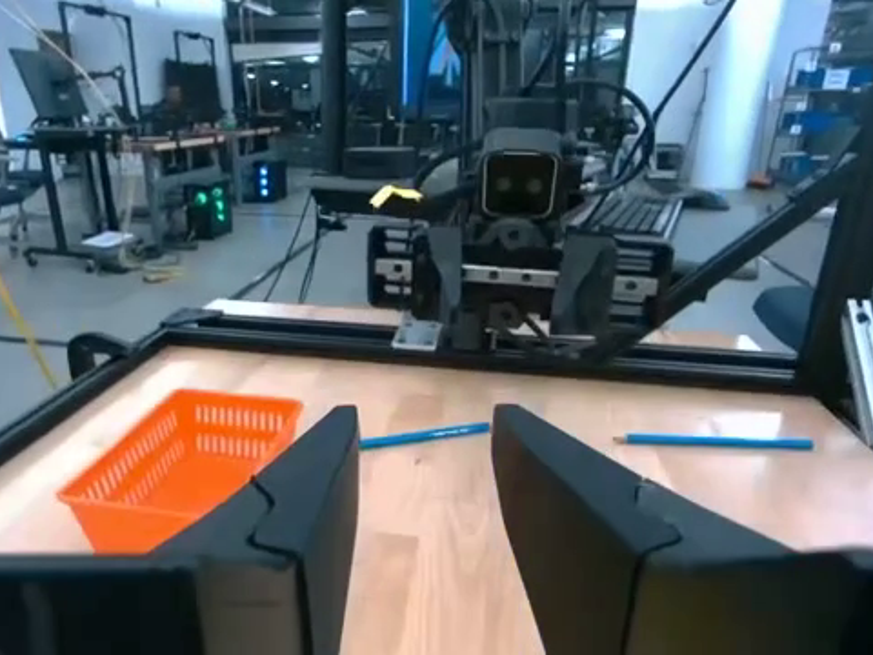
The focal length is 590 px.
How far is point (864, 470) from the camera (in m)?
0.474
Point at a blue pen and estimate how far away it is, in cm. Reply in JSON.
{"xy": [641, 439], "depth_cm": 51.7}
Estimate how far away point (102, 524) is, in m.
0.360
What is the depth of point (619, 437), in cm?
52.5
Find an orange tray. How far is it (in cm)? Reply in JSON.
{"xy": [210, 437], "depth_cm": 48.7}
